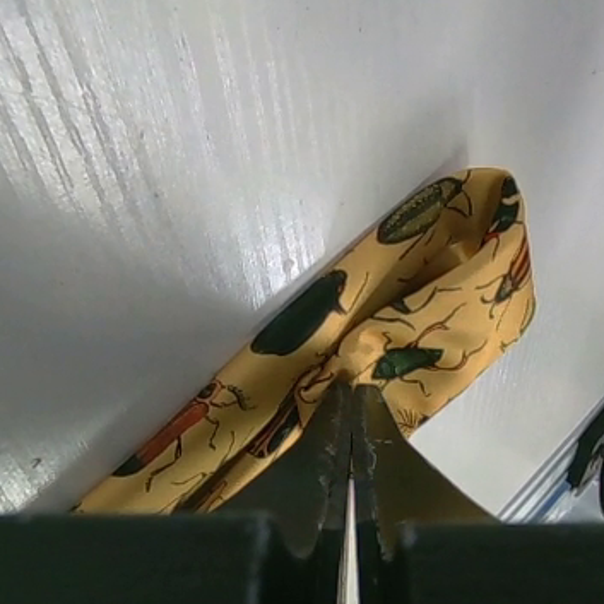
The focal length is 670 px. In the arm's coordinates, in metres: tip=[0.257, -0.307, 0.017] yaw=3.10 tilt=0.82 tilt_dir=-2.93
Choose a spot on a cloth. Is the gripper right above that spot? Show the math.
Cloth: at (449, 272)
Where the gripper would land: (326, 368)
Error right in the image ≈ 0.028 m
Error up in the image ≈ 0.018 m
Image right, in the arm's axes = (cos(yaw), sin(yaw)) = (cos(3.10), sin(3.10)) = (-0.999, 0.042)
Image up, in the arm's axes = (-sin(yaw), cos(yaw)) = (-0.042, -0.999)
Move = error right * image right + error up * image up = 0.028 * (-0.999, 0.042) + 0.018 * (-0.042, -0.999) = (-0.029, -0.017) m
New position = tip + move = (0.257, -0.307) + (-0.029, -0.017) = (0.228, -0.324) m
Length of the move = sqrt((-0.029)^2 + (-0.017)^2) = 0.034 m
Lined up (within 0.02 m)? 0.034 >= 0.02, so no
